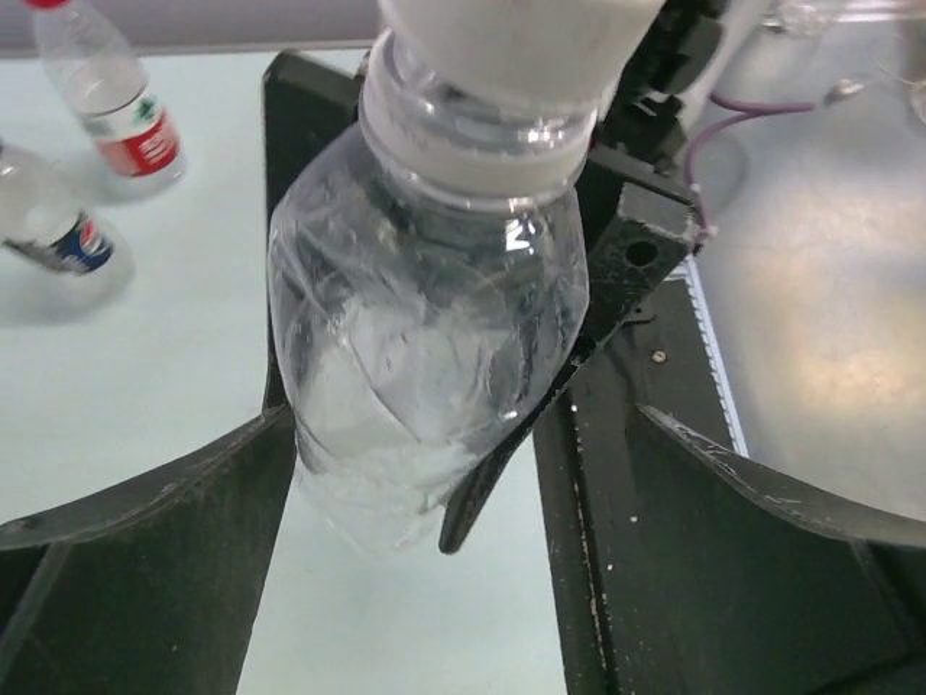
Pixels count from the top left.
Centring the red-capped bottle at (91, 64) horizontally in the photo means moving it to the right.
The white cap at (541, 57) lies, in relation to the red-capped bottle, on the right side of it in the image.
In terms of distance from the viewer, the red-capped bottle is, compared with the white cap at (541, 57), farther.
